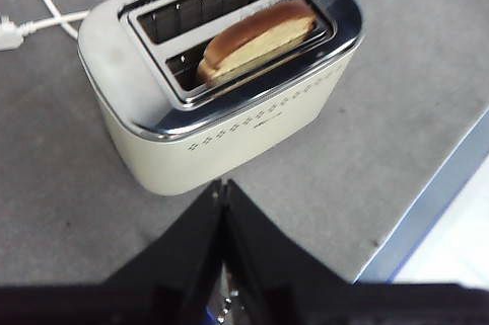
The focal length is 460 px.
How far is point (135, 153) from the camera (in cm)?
40.5
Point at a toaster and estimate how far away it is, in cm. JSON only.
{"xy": [180, 131], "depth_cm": 35.8}
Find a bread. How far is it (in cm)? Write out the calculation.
Position in the image: (274, 29)
Edges: (198, 69), (311, 10)
Size in pixels = sqrt((311 - 198)**2 + (69 - 10)**2) = 127 px
True size ~ 10.7 cm
Distance = focal length * true size / size in pixels = 460 * 10.7 / 127 = 38.8 cm
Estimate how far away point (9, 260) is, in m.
0.468
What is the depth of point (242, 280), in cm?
9.1
